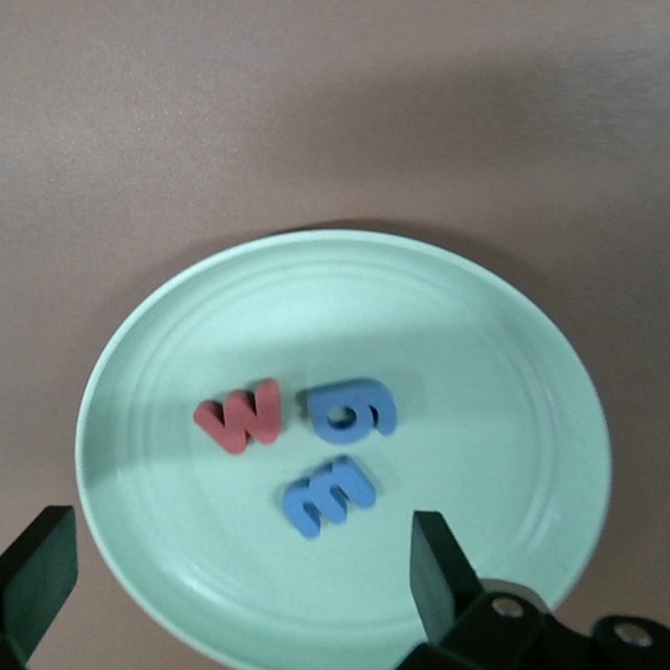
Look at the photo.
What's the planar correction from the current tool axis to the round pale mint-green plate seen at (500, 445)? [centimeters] 9.6 to the right, then 0.9 up
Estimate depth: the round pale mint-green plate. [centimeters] 22.2
